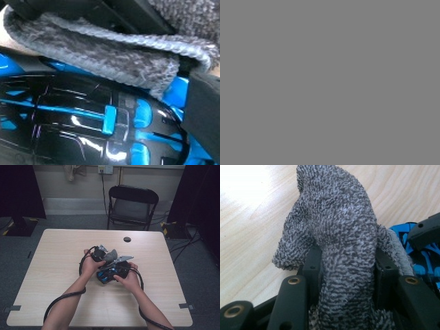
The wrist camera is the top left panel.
[INFO] camera depth of the point at column 105, row 13: 9.0 cm
[INFO] the point at column 113, row 63 z distance from camera: 9.9 cm
[INFO] Euclidean distance the point at column 59, row 104 to the point at column 113, row 63: 2.6 cm
